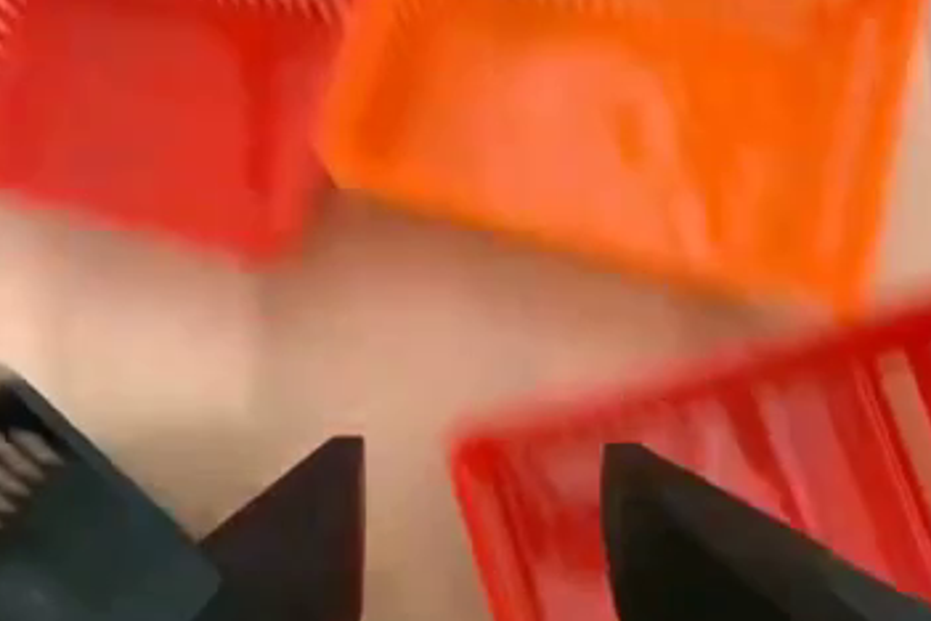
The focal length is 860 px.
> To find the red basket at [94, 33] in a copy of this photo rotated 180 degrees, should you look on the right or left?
right
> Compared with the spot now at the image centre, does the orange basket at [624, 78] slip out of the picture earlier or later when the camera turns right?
later
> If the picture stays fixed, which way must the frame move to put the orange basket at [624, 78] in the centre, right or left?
right
